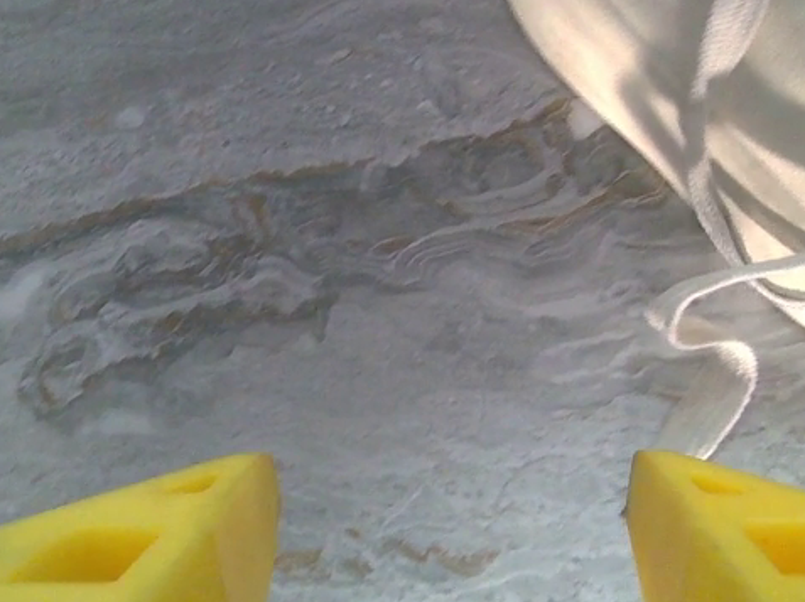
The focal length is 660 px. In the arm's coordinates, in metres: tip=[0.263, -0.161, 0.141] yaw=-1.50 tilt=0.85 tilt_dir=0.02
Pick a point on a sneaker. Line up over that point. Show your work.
Sneaker: pixel (775, 41)
Spot straight below the gripper: (435, 508)
Gap right in the image ≈ 0.096 m
Gap up in the image ≈ 0.124 m
Image right, in the arm's axes = (cos(yaw), sin(yaw)) = (cos(-1.50), sin(-1.50)) = (0.071, -0.997)
Image up, in the arm's axes = (-sin(yaw), cos(yaw)) = (0.997, 0.071)
Move = gap right × image right + gap up × image up = 0.096 × (0.071, -0.997) + 0.124 × (0.997, 0.071) = (0.130, -0.087) m
Goal = tip + move = (0.263, -0.161) + (0.130, -0.087) = (0.393, -0.248) m
Distance to move = √(0.130² + (-0.087)²) = 0.156 m
Lined up to begin with (within 0.02 m)? 0.156 ≥ 0.02, so no
